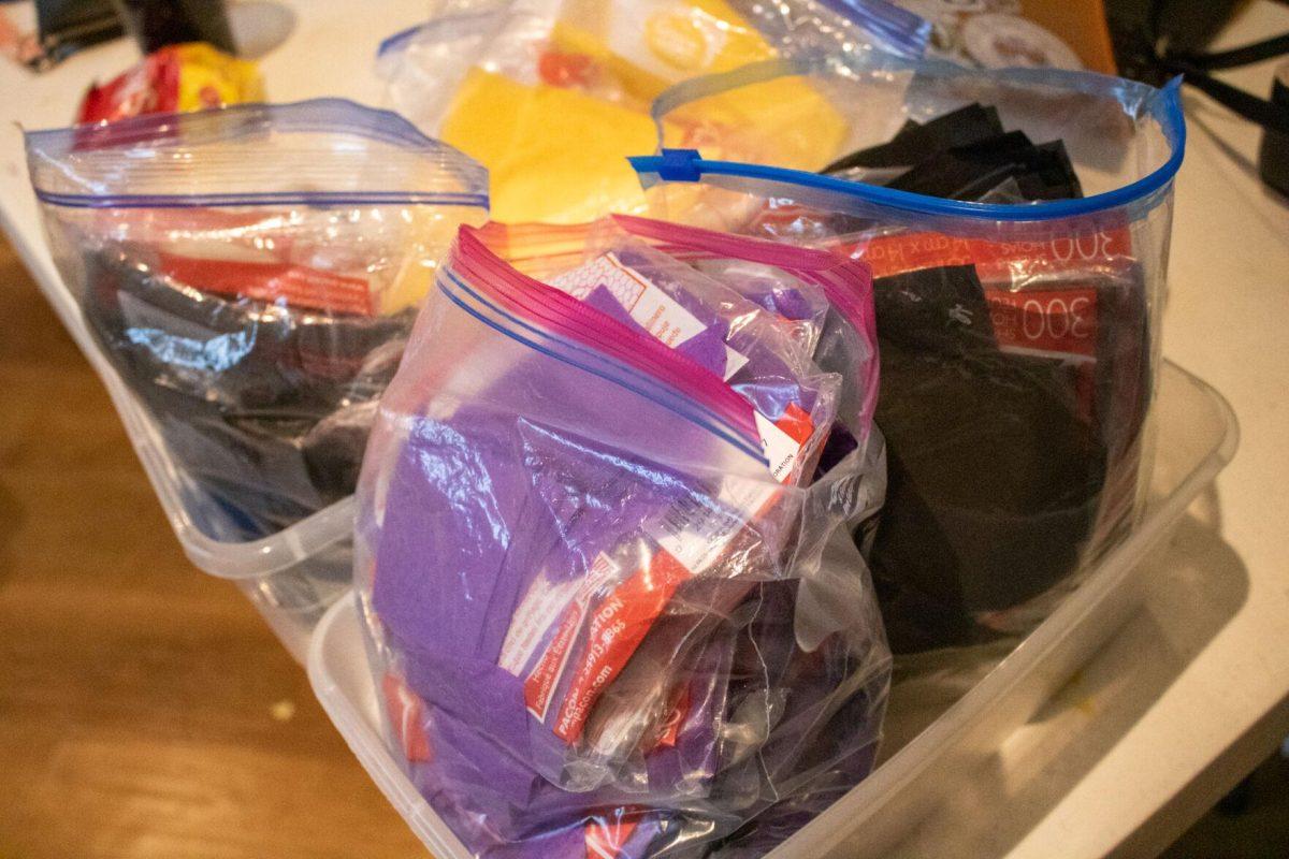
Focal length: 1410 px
Estimate the distance from the camera to the zip-top plastic bag at (x=973, y=316). Answer in a sentence.
Its depth is about 22.9 inches.
Which of the point at (x=513, y=605) and the point at (x=170, y=462) is the camera farther from? Tell me briefly.
Farther: the point at (x=170, y=462)
What distance separates the blue zipper seal at (x=922, y=202) from the camera? Tell me briefly.
22.6 inches from the camera.
dist the blue zipper seal at (x=922, y=202) to the zip-top plastic bag at (x=973, y=316)? Tell me briefly.
roughly 2.0 inches
Is the point at (x=1134, y=674) at a shallower depth than the point at (x=101, y=697)? Answer yes or no.
Yes
